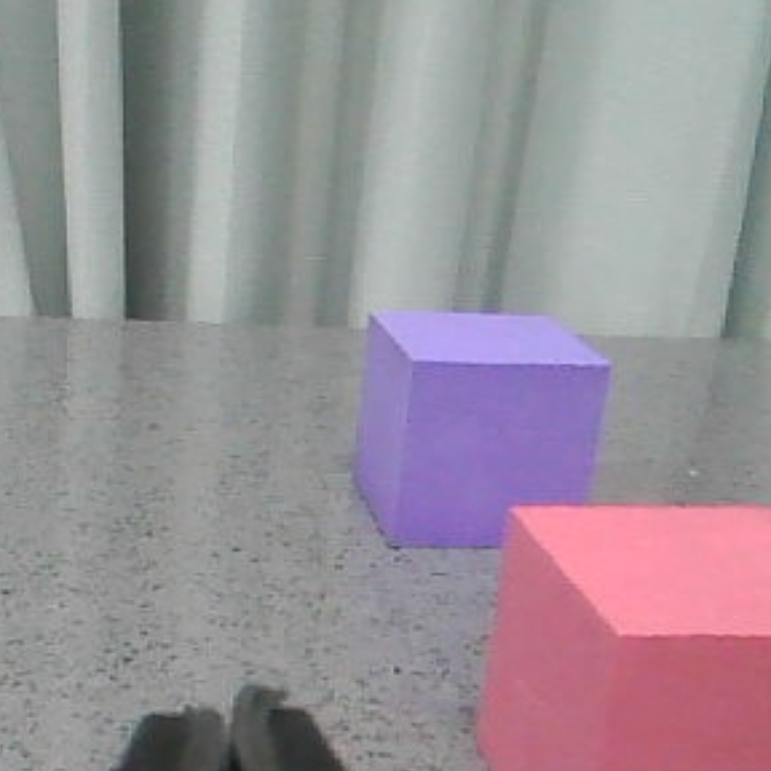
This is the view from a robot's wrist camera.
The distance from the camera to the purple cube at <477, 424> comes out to 39 cm.
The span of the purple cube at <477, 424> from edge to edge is 8 cm.
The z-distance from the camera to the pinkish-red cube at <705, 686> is 23 cm.
